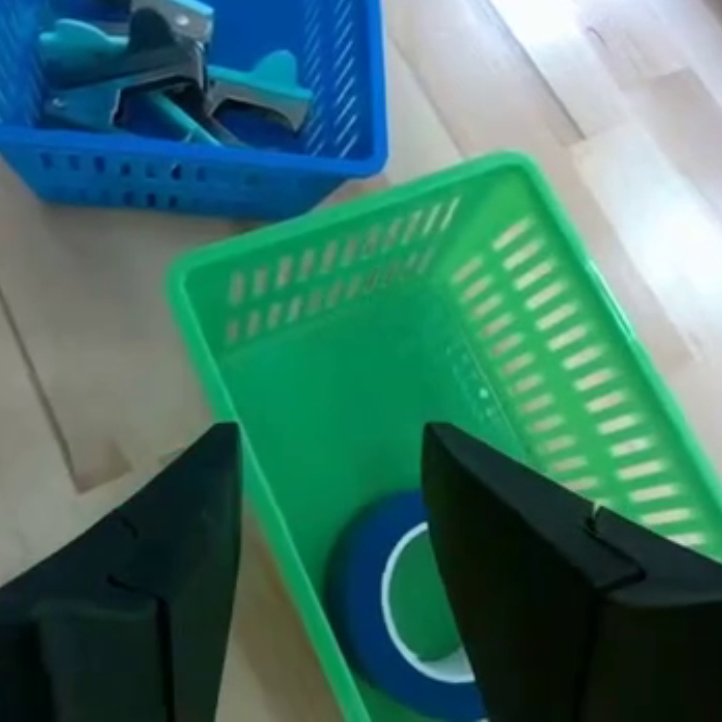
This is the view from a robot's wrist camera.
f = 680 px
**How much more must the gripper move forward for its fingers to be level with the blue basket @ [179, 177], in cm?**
Around 10.6 cm.

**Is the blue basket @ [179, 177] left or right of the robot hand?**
Left.

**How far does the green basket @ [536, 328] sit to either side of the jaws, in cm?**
Right by 6.8 cm.

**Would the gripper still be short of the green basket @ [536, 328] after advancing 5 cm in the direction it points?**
Yes.

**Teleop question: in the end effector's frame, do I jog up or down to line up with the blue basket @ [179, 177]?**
Up.

